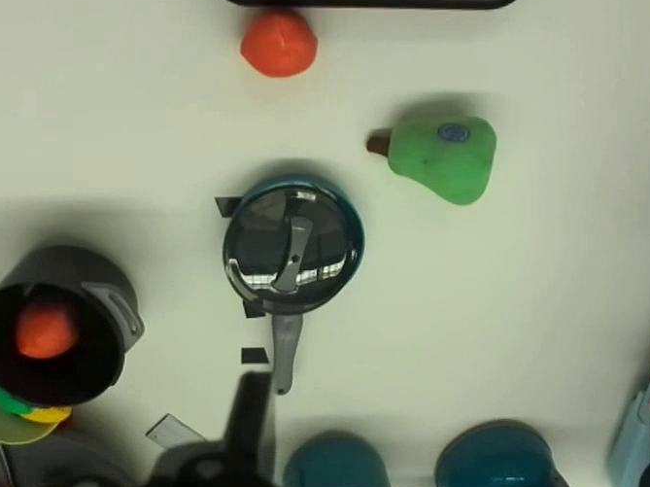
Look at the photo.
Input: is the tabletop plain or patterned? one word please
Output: plain
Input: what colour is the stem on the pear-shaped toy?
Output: the stem is brown.
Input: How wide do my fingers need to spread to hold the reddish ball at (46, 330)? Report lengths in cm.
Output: roughly 4.8 centimetres
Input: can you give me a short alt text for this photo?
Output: toy cookware and play food on a pale table
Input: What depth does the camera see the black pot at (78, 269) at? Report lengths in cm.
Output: roughly 54.8 centimetres
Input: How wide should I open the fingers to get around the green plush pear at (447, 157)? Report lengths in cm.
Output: roughly 5.4 centimetres
